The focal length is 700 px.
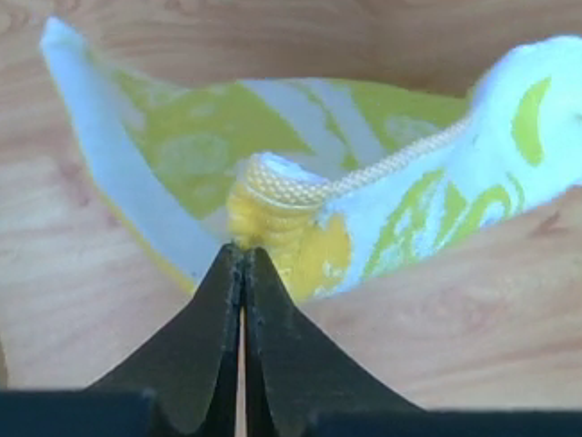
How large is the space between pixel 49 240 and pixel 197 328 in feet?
1.045

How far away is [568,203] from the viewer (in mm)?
435

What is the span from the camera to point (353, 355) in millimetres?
428

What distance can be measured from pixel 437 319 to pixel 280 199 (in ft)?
0.993

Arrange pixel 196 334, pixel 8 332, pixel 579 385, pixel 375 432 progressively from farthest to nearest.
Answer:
1. pixel 579 385
2. pixel 8 332
3. pixel 196 334
4. pixel 375 432

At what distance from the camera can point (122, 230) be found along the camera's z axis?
39.8 centimetres

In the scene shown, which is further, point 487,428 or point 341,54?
point 341,54

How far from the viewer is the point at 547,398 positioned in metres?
0.451

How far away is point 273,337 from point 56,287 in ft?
1.079

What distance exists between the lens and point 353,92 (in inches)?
15.14

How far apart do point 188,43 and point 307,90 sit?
0.074 meters

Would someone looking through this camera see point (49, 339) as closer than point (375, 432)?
No

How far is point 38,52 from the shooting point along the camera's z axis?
0.377m

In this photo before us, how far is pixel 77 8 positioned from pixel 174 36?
5.6cm

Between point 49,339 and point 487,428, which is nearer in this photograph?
point 487,428

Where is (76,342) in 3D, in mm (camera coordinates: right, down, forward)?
(-124, 72, 402)

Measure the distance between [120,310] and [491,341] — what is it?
22.5cm

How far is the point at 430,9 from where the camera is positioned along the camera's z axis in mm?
407

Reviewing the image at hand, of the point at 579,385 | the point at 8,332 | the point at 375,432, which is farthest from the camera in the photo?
the point at 579,385

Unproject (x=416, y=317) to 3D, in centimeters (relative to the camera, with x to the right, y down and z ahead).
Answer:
(7.5, 5.9, 43.1)

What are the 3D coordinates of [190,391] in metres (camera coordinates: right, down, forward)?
(-0.011, 0.019, 0.077)

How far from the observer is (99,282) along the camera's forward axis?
399 millimetres

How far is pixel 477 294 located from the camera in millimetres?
435
